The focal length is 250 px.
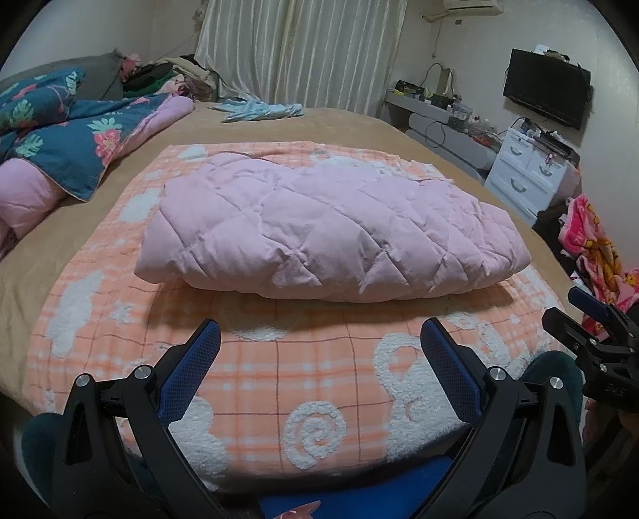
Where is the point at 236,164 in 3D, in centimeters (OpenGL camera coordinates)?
(-13.0, 13.9, -35.1)

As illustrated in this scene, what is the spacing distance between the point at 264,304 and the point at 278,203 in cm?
11.7

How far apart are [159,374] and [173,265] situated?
15.8 cm

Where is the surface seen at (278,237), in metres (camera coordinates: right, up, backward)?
(-0.039, 0.016, -0.234)

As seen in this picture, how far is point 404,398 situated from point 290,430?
128mm

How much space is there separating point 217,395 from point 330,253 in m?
0.182

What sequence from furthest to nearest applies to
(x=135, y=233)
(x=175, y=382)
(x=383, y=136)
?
(x=383, y=136)
(x=135, y=233)
(x=175, y=382)

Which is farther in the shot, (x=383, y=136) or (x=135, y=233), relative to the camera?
(x=383, y=136)

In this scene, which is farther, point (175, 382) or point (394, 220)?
point (394, 220)

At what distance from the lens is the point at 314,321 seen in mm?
275

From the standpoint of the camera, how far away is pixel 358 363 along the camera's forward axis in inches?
9.66

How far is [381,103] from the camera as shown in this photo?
257.8cm

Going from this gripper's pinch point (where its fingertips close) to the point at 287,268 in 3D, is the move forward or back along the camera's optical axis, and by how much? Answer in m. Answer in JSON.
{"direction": "forward", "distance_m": 0.100}

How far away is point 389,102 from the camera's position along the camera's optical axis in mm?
2486

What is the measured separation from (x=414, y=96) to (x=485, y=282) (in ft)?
9.796

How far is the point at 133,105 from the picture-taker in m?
0.744

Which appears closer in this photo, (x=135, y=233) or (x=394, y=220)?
(x=394, y=220)

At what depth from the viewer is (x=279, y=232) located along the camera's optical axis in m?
0.238

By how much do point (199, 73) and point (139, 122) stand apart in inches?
64.02

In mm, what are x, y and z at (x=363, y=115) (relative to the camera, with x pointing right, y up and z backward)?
(335, 1057, -1652)

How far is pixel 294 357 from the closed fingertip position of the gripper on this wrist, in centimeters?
13.3

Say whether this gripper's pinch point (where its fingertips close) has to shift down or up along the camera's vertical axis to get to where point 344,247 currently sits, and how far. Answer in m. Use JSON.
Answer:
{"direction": "up", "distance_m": 0.041}

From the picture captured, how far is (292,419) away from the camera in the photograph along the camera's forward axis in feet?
0.645

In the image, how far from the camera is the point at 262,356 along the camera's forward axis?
0.232 m

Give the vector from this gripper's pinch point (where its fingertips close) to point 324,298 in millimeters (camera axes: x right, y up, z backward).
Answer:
(5, -14, -137)

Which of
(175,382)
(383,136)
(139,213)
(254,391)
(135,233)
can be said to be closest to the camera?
(175,382)

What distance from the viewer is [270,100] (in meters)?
2.347
